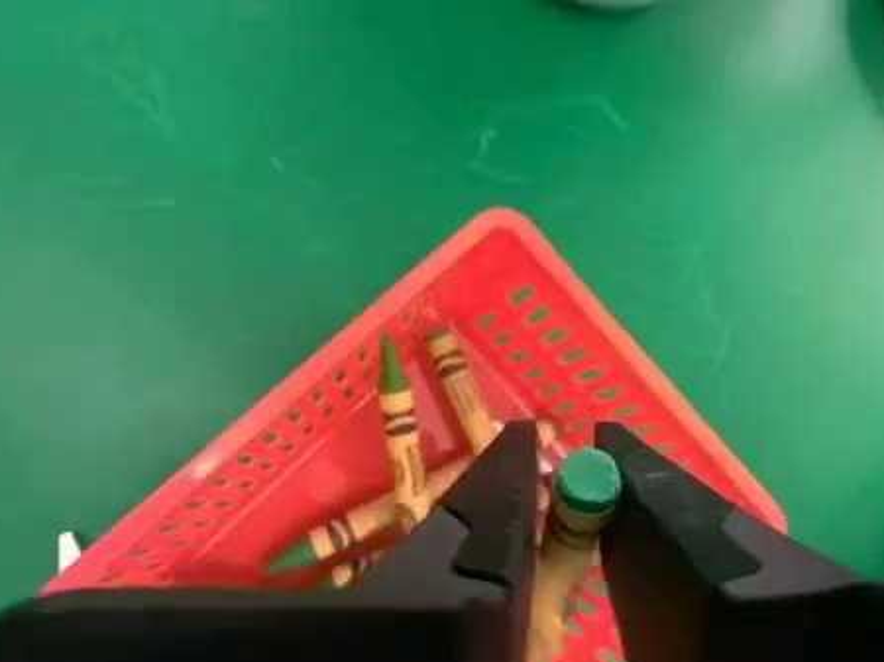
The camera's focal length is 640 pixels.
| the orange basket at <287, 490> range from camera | 18.1 centimetres |
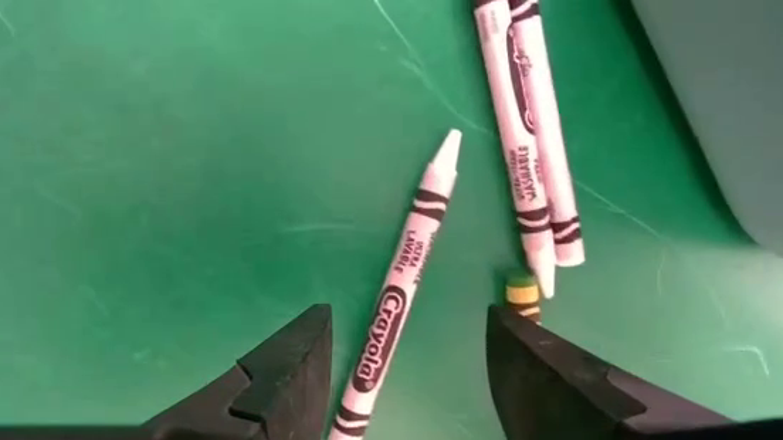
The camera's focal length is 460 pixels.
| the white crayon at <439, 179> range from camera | 12.0 centimetres |
